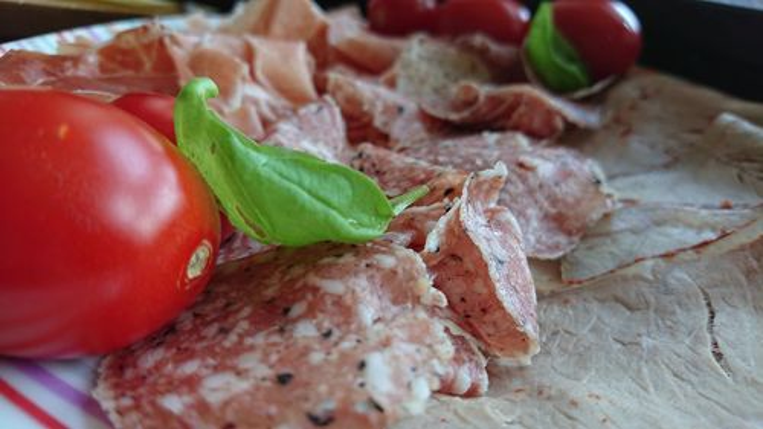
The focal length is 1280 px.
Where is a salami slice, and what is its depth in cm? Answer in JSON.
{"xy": [531, 185], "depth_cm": 27.3}
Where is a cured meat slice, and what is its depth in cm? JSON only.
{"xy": [293, 345], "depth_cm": 20.7}
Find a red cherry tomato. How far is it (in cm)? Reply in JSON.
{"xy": [164, 125], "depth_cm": 23.5}
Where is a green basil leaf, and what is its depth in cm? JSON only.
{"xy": [278, 182], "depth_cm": 20.4}
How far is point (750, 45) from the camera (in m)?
0.324
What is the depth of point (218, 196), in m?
0.211
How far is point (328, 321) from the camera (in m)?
0.209
